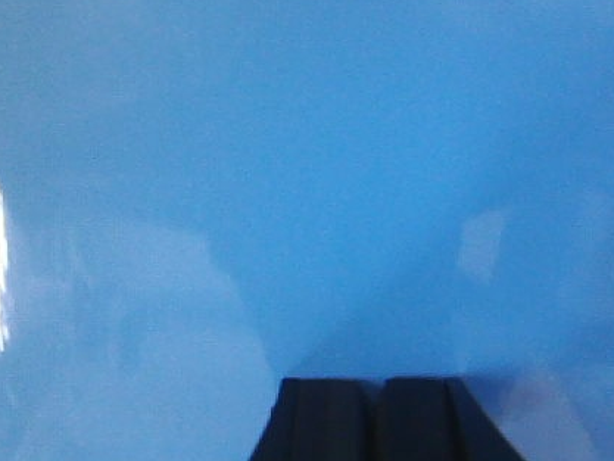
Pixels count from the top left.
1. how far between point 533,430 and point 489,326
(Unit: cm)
2.1 cm
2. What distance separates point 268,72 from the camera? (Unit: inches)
3.9 in.
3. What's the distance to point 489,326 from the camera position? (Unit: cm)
10.9 cm, roughly.
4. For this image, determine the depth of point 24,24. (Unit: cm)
9.8 cm or so.
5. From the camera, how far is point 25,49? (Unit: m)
I'd estimate 0.099 m.
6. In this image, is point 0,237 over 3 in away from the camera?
Yes
